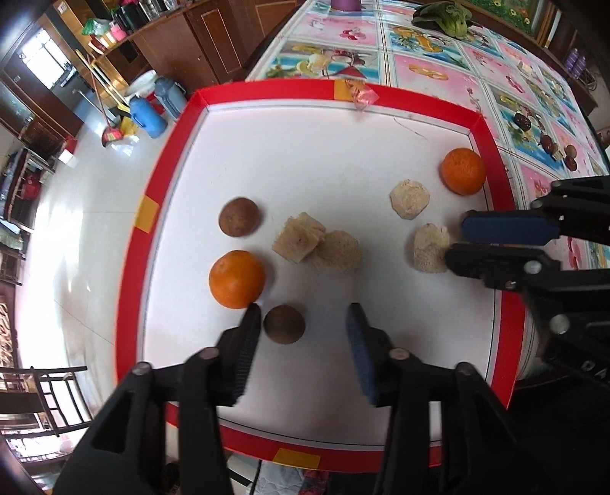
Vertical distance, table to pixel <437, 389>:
0.063 meters
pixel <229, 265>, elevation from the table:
0.027 meters
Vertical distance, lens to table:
0.138 meters
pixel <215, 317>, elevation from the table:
0.000 meters
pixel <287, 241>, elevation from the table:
0.027 meters
